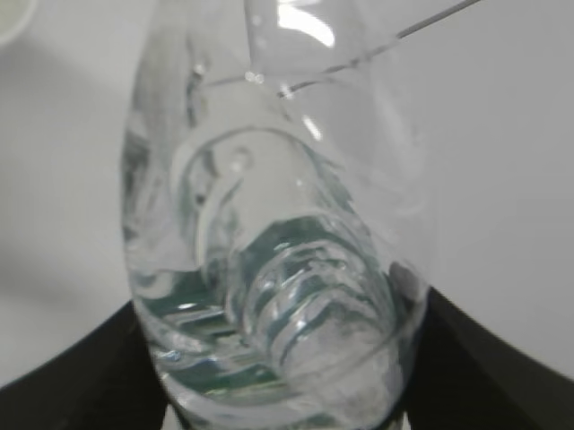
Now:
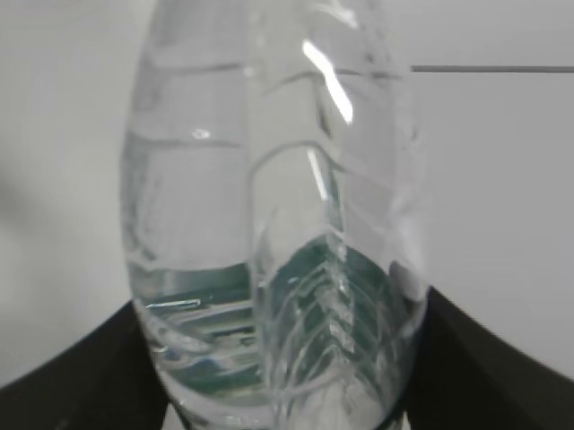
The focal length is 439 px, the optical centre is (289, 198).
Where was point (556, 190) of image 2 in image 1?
out of view
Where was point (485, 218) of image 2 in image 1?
[535, 139]
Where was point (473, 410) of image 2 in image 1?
on the gripper
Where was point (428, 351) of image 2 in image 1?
on the gripper
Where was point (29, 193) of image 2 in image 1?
[97, 287]
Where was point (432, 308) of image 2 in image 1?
on the gripper
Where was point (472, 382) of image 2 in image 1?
on the gripper
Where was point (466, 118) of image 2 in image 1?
[476, 50]
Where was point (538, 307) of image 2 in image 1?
out of view
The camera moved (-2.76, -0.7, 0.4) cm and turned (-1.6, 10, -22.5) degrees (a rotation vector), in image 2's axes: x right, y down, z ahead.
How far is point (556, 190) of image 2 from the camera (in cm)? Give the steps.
Match in image 1: out of view, so can't triangulate
Depth ≈ 36.3 cm
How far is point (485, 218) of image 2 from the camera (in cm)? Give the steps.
Match in image 1: (535, 139)
Lens distortion: small
Corrected for the turn = (535, 139) rotated by (1.6, -10, 22.5) degrees = (450, 209)
Disparity in x = 450 - 485 = -35 px
Pixels from centre = 450 - 289 = 161 px
Depth = (focal length · move right - pixels from centre · move ahead) / disparity = (439 · (-2.76) - 161 · 0.4) / (-35) = (-1211.64 - 64.4) / (-35) = -1276.04 / (-35) = 36.5 cm
